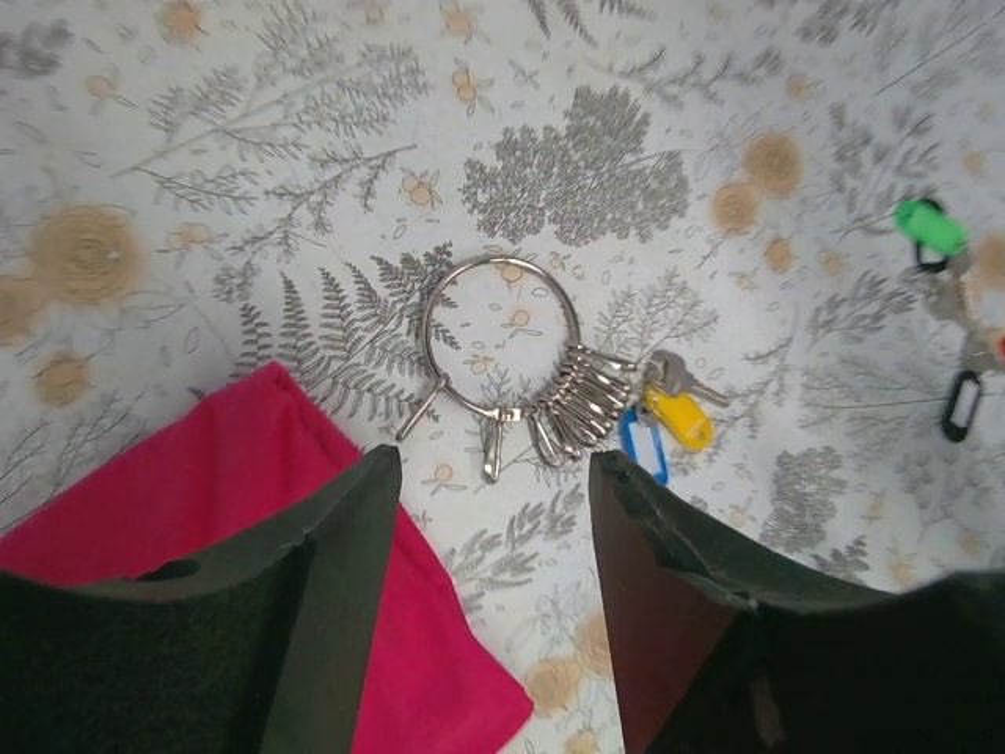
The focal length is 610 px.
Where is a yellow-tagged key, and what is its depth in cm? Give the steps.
Pixel: (679, 412)
Endpoints: (653, 386), (707, 443)
Size in the image = √((707 − 653)² + (443 − 386)²) = 79 px
Actual size ≈ 4.5 cm
Distance from the camera = focal length × actual size ÷ size in the image = 610 × 4.5 ÷ 79 = 34.7 cm
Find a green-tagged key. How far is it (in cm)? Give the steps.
Pixel: (922, 223)
Endpoints: (898, 206), (963, 250)
Size in the image = √((963 − 898)² + (250 − 206)²) = 78 px
Actual size ≈ 5.2 cm
Distance from the camera = focal length × actual size ÷ size in the image = 610 × 5.2 ÷ 78 = 40.7 cm
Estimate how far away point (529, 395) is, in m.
0.32
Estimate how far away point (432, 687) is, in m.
0.28
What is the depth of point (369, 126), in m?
0.30
